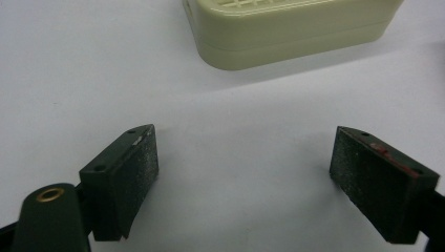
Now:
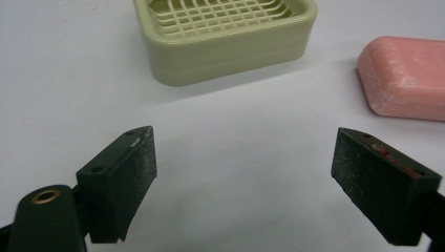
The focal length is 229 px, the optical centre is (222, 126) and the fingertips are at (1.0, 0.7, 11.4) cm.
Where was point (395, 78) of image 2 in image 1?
out of view
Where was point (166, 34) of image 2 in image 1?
[217, 4]
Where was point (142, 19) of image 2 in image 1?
out of view
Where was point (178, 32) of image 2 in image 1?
[233, 3]
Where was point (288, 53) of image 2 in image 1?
[366, 32]
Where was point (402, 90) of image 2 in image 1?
out of view
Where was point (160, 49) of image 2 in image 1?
[214, 22]
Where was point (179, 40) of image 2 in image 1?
[236, 12]
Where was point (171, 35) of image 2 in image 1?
[225, 6]
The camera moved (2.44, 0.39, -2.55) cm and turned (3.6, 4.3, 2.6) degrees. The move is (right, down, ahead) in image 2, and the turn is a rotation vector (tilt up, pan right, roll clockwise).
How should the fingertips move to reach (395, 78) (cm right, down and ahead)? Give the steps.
In image 1: out of view, so can't triangulate
Estimated depth ≈ 13.1 cm
Right of the camera = (x - centre x) · depth / focal length = (395 - 222) · 13.1 / 229 = 9.9 cm
Down from the camera = (y - centre y) · depth / focal length = (78 - 126) · 13.1 / 229 = -2.7 cm
Offset = (right, down, depth) - fingertips = (9.9, -2.7, 13.1) - (1.0, 0.7, 11.4) = (8.9, -3.4, 1.7) cm
Between the fingers? no
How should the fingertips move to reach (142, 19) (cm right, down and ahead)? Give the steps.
In image 1: out of view, so can't triangulate
Estimated depth ≈ 14.2 cm
Right of the camera = (x - centre x) · depth / focal length = (142 - 222) · 14.2 / 229 = -5.0 cm
Down from the camera = (y - centre y) · depth / focal length = (19 - 126) · 14.2 / 229 = -6.6 cm
Offset = (right, down, depth) - fingertips = (-5.0, -6.6, 14.2) - (1.0, 0.7, 11.4) = (-6.0, -7.3, 2.8) cm
Between the fingers? no
